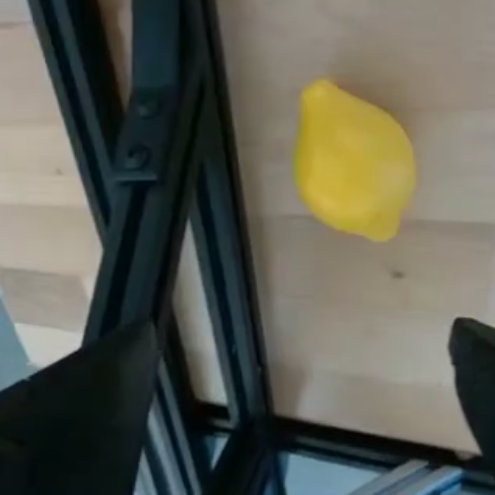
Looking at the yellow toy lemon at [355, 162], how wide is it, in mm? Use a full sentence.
A grasp on the yellow toy lemon at [355, 162] requires a jaw opening of about 43 millimeters.
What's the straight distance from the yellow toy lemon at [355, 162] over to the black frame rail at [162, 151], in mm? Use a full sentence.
The distance of the yellow toy lemon at [355, 162] from the black frame rail at [162, 151] is about 66 millimeters.
